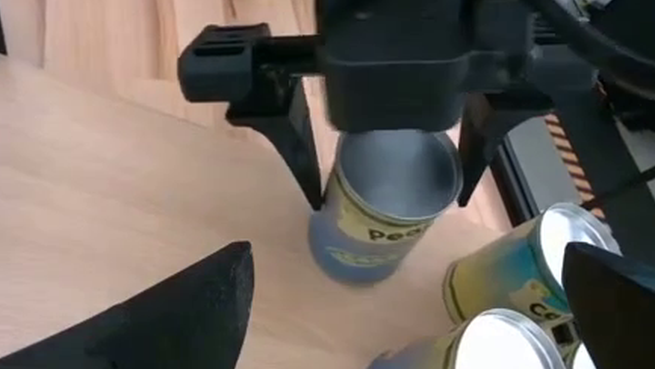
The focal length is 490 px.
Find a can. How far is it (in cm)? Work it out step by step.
Location: (381, 209)
Edges: (329, 184), (433, 221)
Apparent size = √((433 - 329)² + (221 - 184)²) = 110 px
Real size ≈ 5.6 cm
Depth = focal length × real size / apparent size = 490 × 5.6 / 110 = 24.9 cm
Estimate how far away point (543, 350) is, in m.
0.24
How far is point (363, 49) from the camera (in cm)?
16.0
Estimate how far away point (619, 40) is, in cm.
227.1
